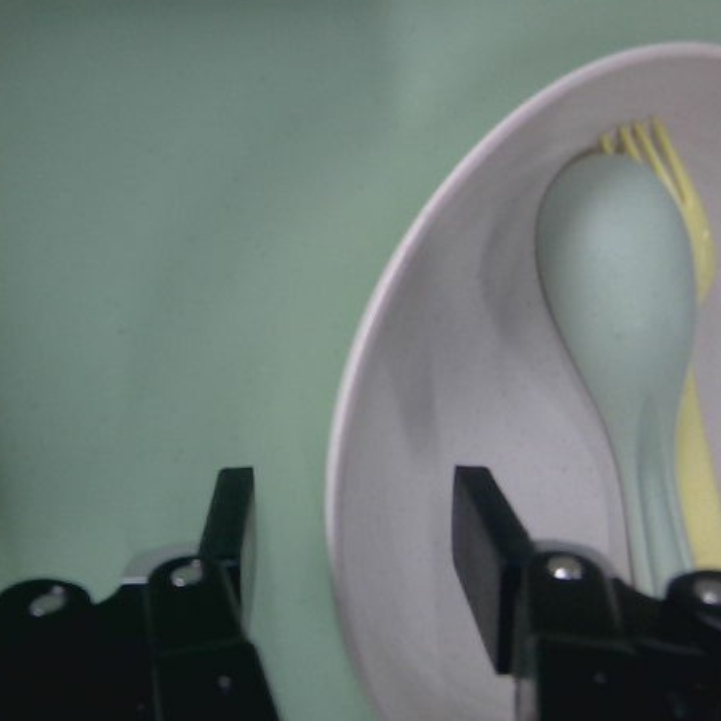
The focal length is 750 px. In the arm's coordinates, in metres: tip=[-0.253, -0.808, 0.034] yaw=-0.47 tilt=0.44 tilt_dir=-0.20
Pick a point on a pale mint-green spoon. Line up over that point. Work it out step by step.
Pale mint-green spoon: pixel (612, 241)
Where the gripper would land: (357, 515)
Offset right in the picture ≈ 0.072 m
Offset up in the picture ≈ 0.058 m
Picture right, in the arm's axes = (cos(yaw), sin(yaw)) = (cos(-0.47), sin(-0.47)) = (0.892, -0.453)
Picture up, in the arm's axes = (-sin(yaw), cos(yaw)) = (0.453, 0.892)
Move = offset right × picture right + offset up × picture up = 0.072 × (0.892, -0.453) + 0.058 × (0.453, 0.892) = (0.090, 0.019) m
Goal = tip + move = (-0.253, -0.808) + (0.090, 0.019) = (-0.163, -0.789) m
Distance to move = √(0.090² + 0.019²) = 0.092 m
Lined up before moving (within 0.02 m)? 0.092 ≥ 0.02, so no
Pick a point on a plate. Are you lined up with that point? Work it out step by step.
Plate: pixel (459, 377)
Where the gripper would land: (357, 515)
Offset right in the picture ≈ 0.041 m
Offset up in the picture ≈ 0.024 m
Picture right, in the arm's axes = (cos(yaw), sin(yaw)) = (cos(-0.47), sin(-0.47)) = (0.892, -0.453)
Picture up, in the arm's axes = (-sin(yaw), cos(yaw)) = (0.453, 0.892)
Move = offset right × picture right + offset up × picture up = 0.041 × (0.892, -0.453) + 0.024 × (0.453, 0.892) = (0.047, 0.003) m
Goal = tip + move = (-0.253, -0.808) + (0.047, 0.003) = (-0.206, -0.805) m
Distance to move = √(0.047² + 0.003²) = 0.047 m
Lined up (within 0.02 m)? 0.047 ≥ 0.02, so no
